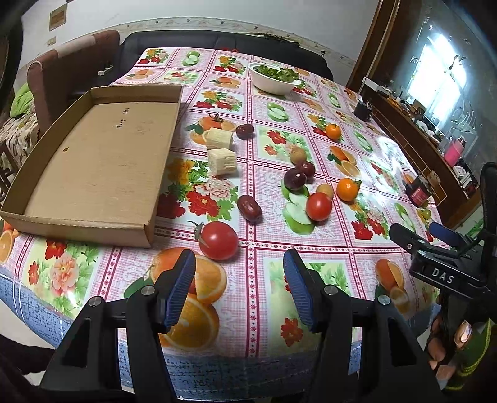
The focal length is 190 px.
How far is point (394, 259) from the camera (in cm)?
20.1
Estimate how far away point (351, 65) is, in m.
1.308
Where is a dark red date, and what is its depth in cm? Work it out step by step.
Position in the image: (251, 210)
Edges: (240, 196), (258, 220)
Size in pixels = √((258 − 240)² + (220 − 196)²) = 30 px
Actual size ≈ 3.1 cm
Depth = focal length × actual size ÷ size in pixels = 190 × 3.1 ÷ 30 = 19.6 cm
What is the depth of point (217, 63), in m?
0.471
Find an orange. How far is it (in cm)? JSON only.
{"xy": [195, 330], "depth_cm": 11.7}
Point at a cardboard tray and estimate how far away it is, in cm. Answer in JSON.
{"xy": [88, 182], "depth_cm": 17.4}
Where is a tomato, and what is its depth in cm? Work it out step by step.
Position in the image: (218, 240)
Edges: (198, 241), (238, 240)
Size in pixels = √((238 − 198)² + (241 − 240)²) = 40 px
Actual size ≈ 3.3 cm
Depth = focal length × actual size ÷ size in pixels = 190 × 3.3 ÷ 40 = 15.7 cm
